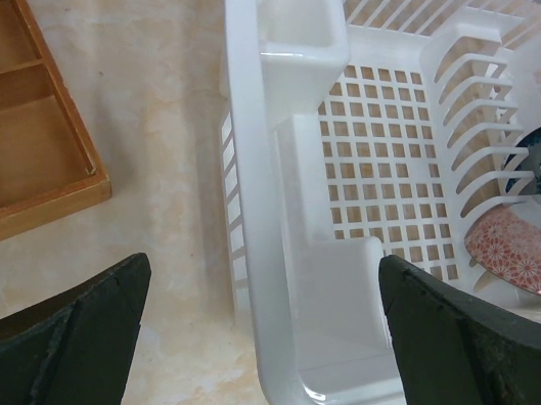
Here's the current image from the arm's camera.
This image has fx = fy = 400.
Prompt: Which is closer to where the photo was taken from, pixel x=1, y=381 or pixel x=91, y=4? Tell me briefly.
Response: Pixel x=1, y=381 is closest.

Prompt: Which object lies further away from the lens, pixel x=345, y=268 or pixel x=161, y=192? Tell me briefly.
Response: Pixel x=161, y=192, it's more distant.

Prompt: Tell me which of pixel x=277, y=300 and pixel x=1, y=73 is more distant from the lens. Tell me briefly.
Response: Pixel x=1, y=73 lies farther out.

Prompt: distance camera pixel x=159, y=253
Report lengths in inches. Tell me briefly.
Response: The camera is 11.5 in from pixel x=159, y=253.

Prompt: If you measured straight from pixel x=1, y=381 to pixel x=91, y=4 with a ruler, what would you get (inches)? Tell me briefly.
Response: I get 12.7 in.

